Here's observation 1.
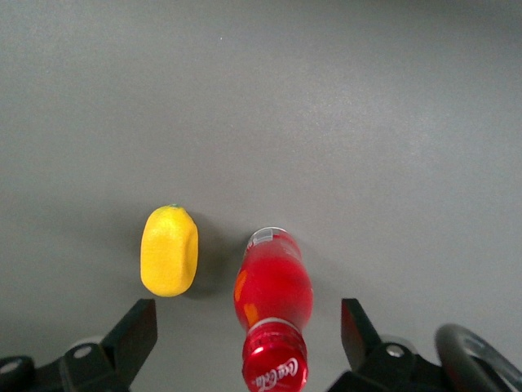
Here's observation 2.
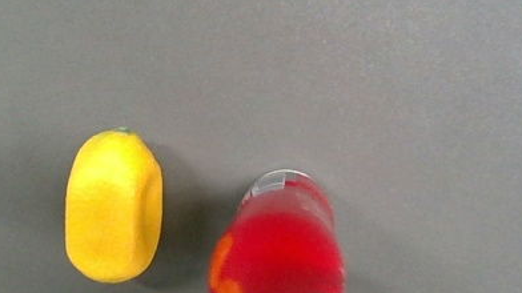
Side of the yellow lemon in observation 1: left.
